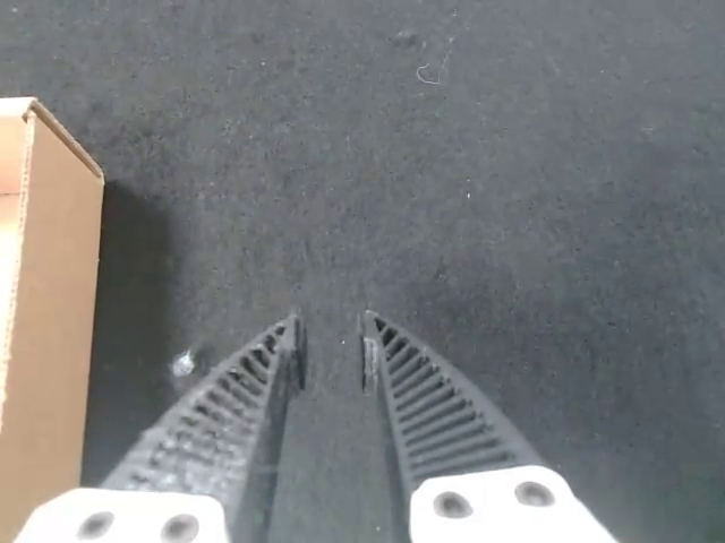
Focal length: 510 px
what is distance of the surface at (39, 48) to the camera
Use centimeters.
Around 22.9cm.
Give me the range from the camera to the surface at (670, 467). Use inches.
Depth: 6.7in.
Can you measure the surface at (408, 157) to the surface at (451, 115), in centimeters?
Roughly 2.7cm in a straight line.
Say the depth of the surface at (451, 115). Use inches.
It's about 8.4in away.
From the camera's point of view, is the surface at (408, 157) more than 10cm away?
yes
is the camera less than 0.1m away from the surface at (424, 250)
no
